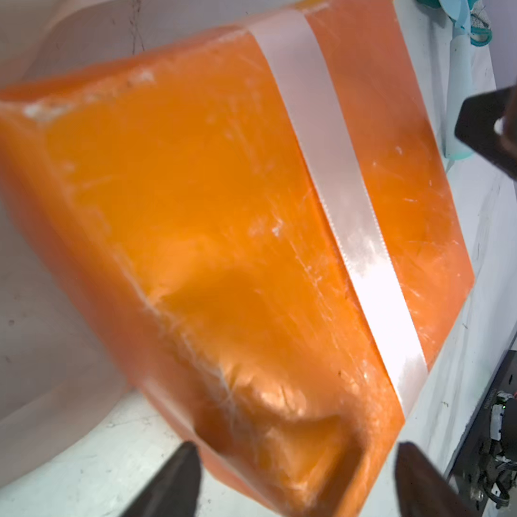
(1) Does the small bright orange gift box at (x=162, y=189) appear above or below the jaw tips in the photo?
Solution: above
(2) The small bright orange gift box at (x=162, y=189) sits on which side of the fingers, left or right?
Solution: left
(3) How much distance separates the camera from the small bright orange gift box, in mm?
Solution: 64
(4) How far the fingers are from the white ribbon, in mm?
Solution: 112
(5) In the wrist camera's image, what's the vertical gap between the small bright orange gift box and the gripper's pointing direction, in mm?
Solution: 74 up
